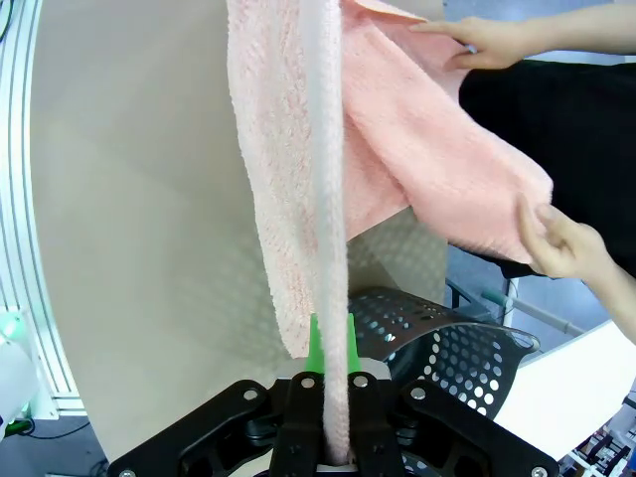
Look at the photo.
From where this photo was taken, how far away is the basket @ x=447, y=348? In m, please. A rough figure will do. around 0.51 metres
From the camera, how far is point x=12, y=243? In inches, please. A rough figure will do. around 18 inches
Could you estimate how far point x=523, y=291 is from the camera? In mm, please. around 1813 millimetres
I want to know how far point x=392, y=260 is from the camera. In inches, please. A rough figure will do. around 21 inches
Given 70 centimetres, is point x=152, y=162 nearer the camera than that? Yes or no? yes
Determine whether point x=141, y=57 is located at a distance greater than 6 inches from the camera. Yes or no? yes
